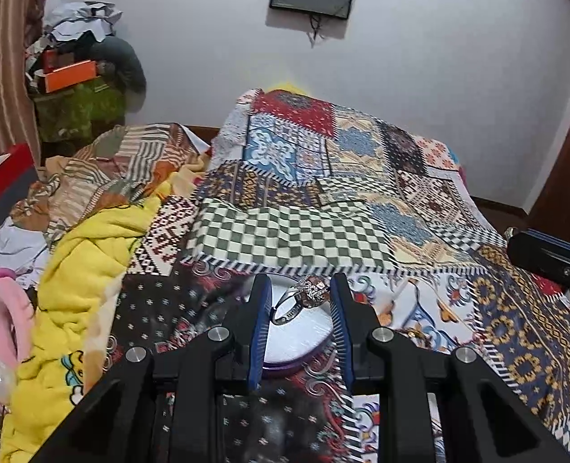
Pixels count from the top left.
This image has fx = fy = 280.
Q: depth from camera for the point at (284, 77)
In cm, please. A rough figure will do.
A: 132
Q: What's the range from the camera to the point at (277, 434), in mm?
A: 176
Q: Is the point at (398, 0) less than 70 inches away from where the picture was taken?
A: yes
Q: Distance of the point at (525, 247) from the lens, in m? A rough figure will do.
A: 0.10
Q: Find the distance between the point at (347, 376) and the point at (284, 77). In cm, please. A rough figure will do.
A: 152
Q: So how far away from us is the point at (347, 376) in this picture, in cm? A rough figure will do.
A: 7
